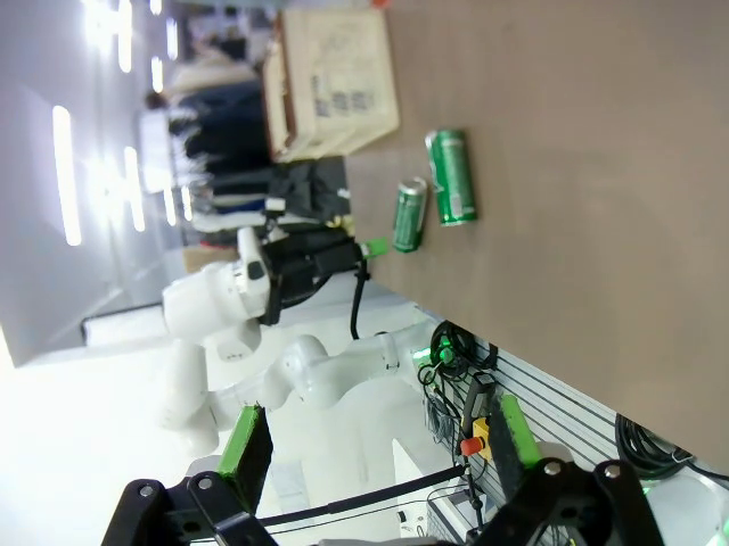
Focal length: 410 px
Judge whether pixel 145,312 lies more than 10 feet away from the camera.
no
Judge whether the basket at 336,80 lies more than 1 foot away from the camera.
yes
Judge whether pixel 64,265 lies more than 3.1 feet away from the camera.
yes
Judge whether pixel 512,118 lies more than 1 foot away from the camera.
yes
